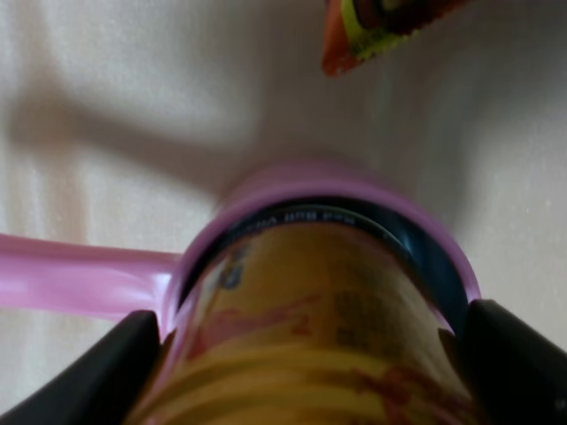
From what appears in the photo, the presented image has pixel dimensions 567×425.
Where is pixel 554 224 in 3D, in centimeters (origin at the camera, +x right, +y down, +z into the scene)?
(9.8, 0.5, 19.7)

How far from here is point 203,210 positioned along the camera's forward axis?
19.4 centimetres

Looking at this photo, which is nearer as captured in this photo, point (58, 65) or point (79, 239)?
point (58, 65)

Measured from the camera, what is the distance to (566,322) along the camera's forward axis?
8.23 inches

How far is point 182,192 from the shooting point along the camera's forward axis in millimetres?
192

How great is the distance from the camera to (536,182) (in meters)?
0.192

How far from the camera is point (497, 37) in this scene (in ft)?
0.578

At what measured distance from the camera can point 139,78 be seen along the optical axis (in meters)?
0.180

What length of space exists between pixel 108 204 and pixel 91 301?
0.186 feet

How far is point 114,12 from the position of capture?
17.4cm

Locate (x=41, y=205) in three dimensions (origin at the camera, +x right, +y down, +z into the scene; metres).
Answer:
(-0.087, -0.001, 0.195)

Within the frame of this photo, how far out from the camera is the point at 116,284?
5.73 inches

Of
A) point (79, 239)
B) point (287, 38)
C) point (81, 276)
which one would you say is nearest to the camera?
point (81, 276)

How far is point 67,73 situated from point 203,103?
45 mm

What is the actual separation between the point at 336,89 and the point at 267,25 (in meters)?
0.031

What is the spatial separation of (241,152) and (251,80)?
0.025m

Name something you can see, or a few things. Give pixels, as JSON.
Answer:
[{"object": "pink saucepan", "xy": [337, 181]}, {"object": "gold-yellow can", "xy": [310, 328]}]

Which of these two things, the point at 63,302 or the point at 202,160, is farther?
the point at 202,160
